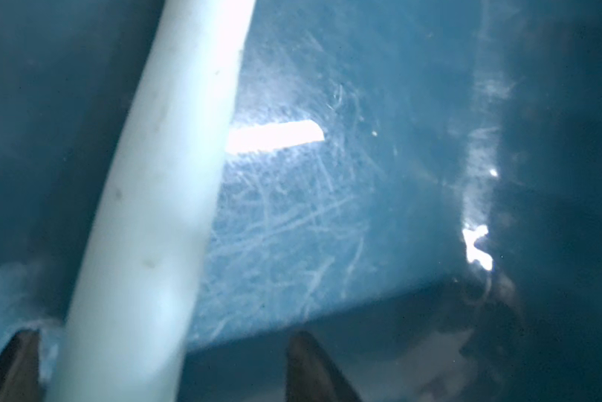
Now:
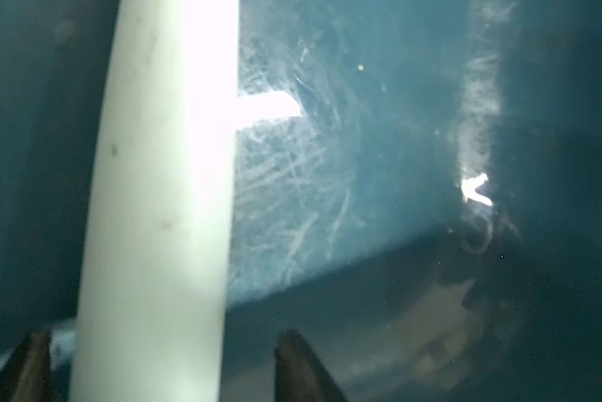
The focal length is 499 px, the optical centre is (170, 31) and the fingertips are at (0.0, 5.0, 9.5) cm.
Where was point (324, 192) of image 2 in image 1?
[340, 239]
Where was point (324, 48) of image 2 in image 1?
[343, 116]
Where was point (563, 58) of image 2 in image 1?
[558, 135]
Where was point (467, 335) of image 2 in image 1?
[465, 377]
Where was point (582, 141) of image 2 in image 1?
[575, 210]
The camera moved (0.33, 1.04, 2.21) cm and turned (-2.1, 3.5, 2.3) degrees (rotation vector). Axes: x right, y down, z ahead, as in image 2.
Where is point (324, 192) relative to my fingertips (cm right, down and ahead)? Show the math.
Match in image 1: (340, 239)
Lens distortion: small, but non-square pixels can throw off triangulation
Estimated depth ≈ 11.7 cm
Right of the camera ≈ 3.6 cm
Down from the camera ≈ 3.5 cm
Offset = (right, down, depth) − fingertips = (3.6, 3.5, 11.7) − (0.0, 5.0, 9.5) = (3.6, -1.5, 2.2) cm
Between the fingers? no
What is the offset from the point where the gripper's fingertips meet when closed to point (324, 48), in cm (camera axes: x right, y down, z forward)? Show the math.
Match in image 1: (343, 116)
Lens distortion: small, but non-square pixels can throw off triangulation
Estimated depth ≈ 10.8 cm
Right of the camera = (x − centre x) × depth ÷ focal length = (324 − 170) × 10.8 ÷ 499 = 3.3 cm
Down from the camera = (y − centre y) × depth ÷ focal length = (48 − 31) × 10.8 ÷ 499 = 0.4 cm
Offset = (right, down, depth) − fingertips = (3.3, 0.4, 10.8) − (0.0, 5.0, 9.5) = (3.3, -4.6, 1.3) cm
Between the fingers? no
